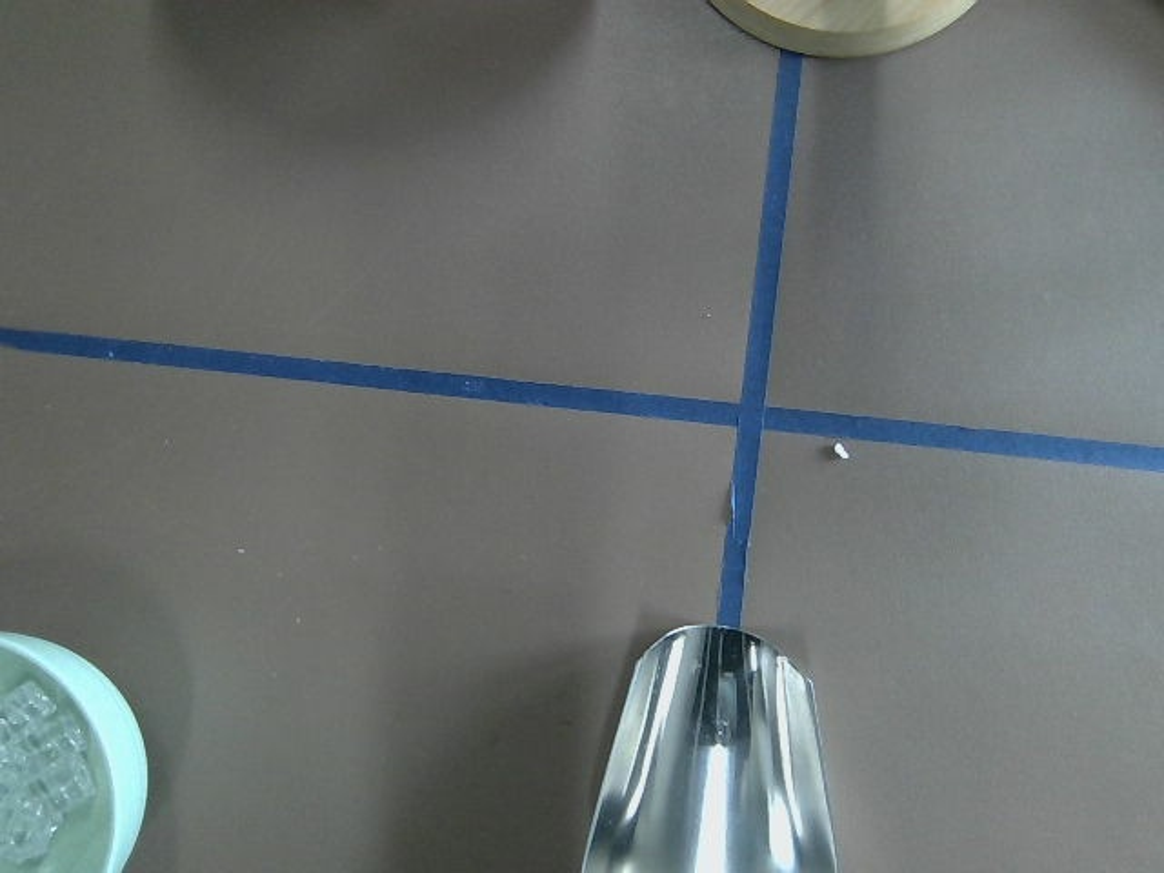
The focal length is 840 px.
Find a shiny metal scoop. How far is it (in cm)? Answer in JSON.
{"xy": [713, 786], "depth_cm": 32.9}
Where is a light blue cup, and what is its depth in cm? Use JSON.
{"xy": [95, 844], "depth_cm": 35.6}
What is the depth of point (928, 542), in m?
0.349
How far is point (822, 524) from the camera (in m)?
0.353
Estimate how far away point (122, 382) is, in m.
0.382
